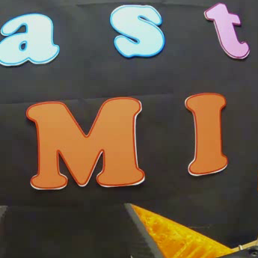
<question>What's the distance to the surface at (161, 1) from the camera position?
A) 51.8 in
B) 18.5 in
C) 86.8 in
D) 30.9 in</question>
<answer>D</answer>
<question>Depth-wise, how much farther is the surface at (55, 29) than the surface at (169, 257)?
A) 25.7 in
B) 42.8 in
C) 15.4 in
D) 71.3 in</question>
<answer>A</answer>
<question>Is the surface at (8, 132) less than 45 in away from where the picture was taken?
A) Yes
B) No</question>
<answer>A</answer>
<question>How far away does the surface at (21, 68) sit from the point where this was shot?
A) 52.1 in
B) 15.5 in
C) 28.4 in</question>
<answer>C</answer>
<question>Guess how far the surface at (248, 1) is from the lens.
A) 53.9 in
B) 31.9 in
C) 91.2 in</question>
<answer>B</answer>
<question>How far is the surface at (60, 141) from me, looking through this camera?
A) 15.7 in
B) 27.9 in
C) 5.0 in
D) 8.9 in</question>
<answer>B</answer>
